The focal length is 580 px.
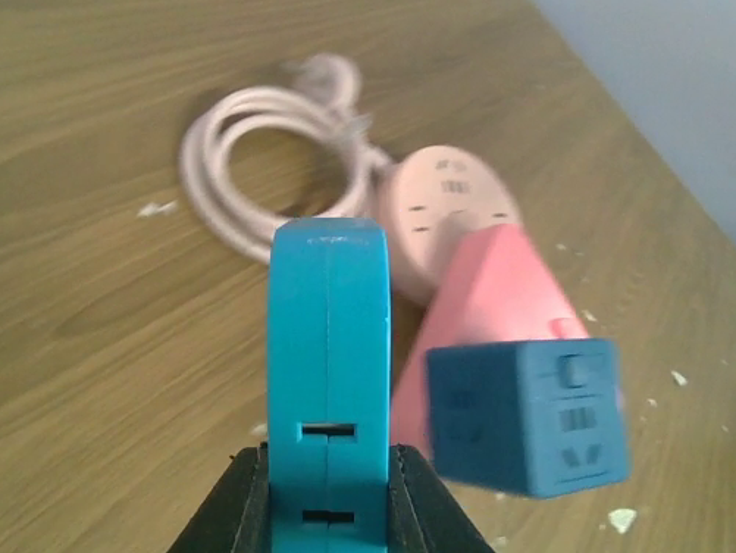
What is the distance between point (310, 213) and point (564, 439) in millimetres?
178

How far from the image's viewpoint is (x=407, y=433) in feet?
0.88

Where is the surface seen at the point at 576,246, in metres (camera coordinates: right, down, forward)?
(0.175, -0.025, 0.499)

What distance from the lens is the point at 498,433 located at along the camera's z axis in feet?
0.74

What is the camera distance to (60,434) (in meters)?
0.20

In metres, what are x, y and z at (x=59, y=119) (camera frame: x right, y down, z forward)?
(-0.145, -0.074, 0.260)

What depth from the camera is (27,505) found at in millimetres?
186

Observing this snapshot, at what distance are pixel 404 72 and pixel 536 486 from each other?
1.145ft

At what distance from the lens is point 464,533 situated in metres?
0.07

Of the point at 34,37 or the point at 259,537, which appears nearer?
the point at 259,537

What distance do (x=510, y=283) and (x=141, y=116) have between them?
21.1cm

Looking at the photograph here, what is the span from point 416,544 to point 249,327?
21.5 centimetres

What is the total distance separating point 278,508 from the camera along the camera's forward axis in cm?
7.9

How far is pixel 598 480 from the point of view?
233 millimetres

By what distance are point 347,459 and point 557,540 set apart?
0.29m

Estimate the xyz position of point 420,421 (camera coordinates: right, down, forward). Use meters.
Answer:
(0.024, 0.066, 0.264)

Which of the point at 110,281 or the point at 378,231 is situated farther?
the point at 110,281

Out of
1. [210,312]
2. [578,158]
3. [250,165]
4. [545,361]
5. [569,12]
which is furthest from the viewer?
[569,12]

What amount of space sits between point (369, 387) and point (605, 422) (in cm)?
19.4

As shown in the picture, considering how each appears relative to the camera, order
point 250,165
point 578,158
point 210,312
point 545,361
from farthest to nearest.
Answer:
point 578,158, point 250,165, point 210,312, point 545,361

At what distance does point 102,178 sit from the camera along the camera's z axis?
25.9 cm

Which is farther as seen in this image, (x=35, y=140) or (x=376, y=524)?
(x=35, y=140)

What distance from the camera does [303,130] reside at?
1.096ft
